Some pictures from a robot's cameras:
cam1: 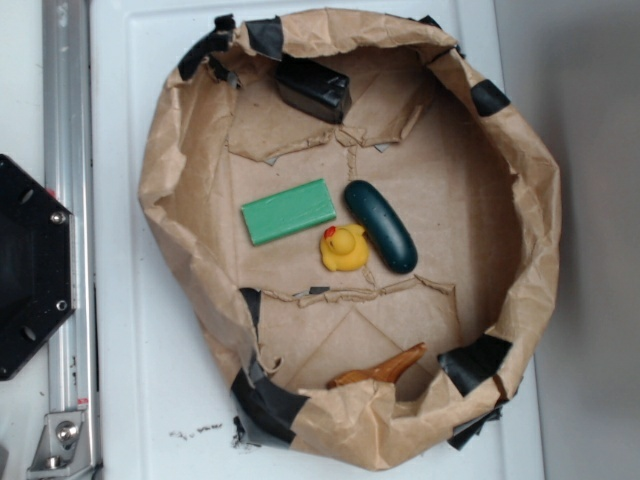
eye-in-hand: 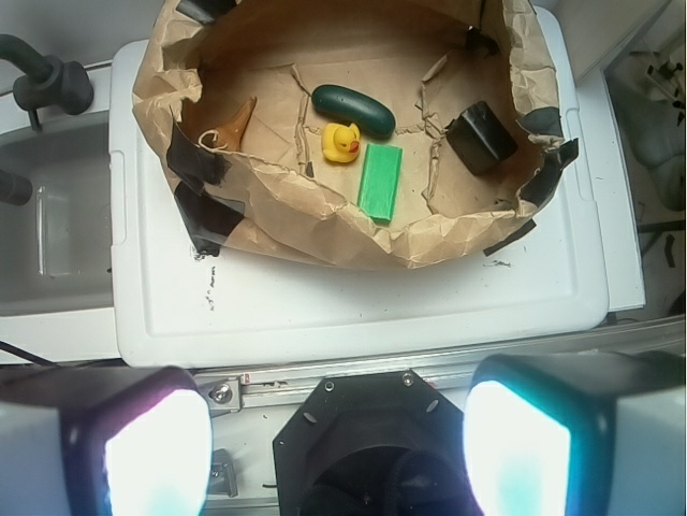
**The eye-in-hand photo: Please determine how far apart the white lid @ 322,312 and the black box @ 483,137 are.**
18.0 centimeters.

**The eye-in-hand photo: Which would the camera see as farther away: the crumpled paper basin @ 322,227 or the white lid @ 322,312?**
The white lid.

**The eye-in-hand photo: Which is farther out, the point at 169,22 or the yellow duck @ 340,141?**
The yellow duck @ 340,141.

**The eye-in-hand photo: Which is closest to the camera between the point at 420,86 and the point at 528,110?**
The point at 528,110.

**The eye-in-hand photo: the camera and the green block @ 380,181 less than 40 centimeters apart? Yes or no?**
Yes.

